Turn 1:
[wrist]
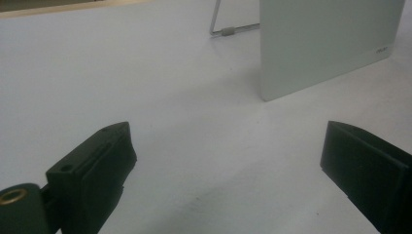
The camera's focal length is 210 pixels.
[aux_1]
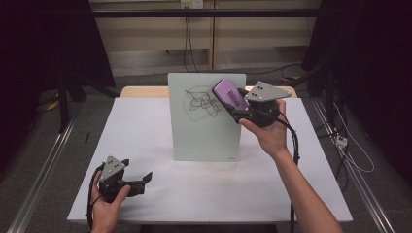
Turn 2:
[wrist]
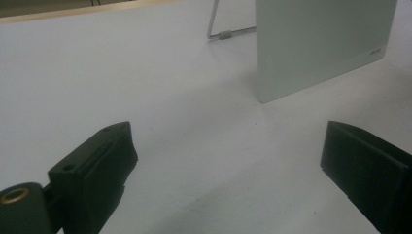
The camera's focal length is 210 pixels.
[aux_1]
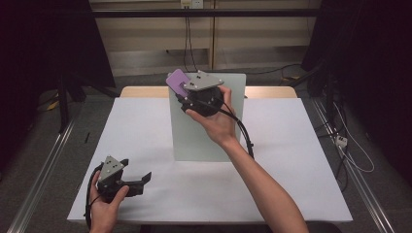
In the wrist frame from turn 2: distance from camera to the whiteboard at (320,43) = 8.8 inches
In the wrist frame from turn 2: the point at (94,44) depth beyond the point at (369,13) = 2.2 inches
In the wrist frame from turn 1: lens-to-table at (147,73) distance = 9.6 inches
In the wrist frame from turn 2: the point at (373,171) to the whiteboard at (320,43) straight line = 7.6 inches
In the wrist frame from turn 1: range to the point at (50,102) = 8.1 inches
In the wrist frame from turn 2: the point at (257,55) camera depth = 7.6 inches
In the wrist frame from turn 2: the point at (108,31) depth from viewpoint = 12.9 inches
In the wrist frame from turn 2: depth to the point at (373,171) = 2.8 inches
